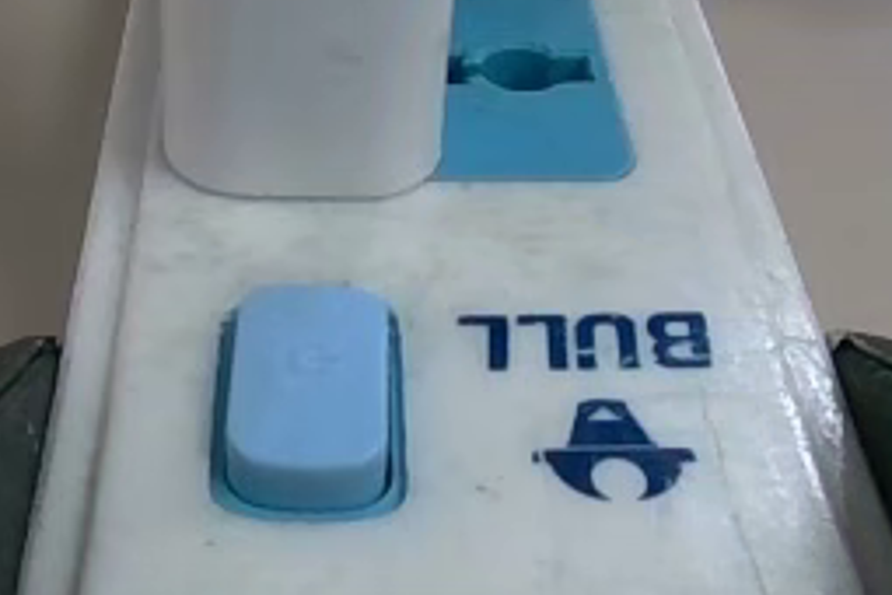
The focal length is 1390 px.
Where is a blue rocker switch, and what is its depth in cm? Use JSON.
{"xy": [313, 369], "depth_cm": 9.2}
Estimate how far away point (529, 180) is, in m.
0.111
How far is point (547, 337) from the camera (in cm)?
9.9
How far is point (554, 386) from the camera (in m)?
0.096
